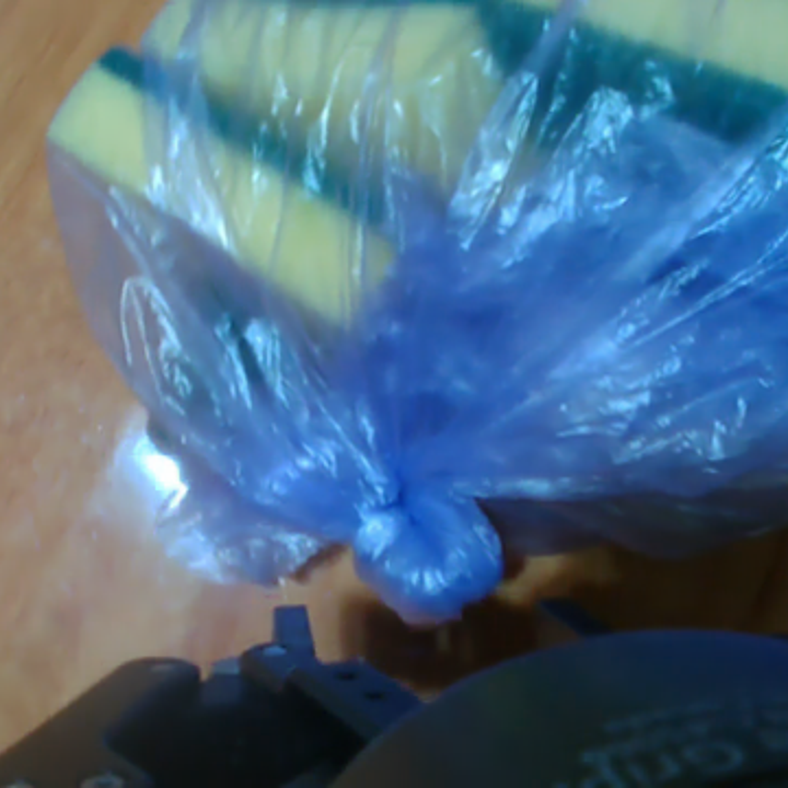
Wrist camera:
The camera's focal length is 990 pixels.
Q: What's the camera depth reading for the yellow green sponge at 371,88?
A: 20.8 cm
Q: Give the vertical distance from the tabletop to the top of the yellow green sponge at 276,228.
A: 12.8 cm
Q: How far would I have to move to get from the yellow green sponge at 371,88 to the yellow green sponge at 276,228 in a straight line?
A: 3.8 cm
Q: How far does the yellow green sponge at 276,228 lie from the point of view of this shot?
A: 22.9 cm
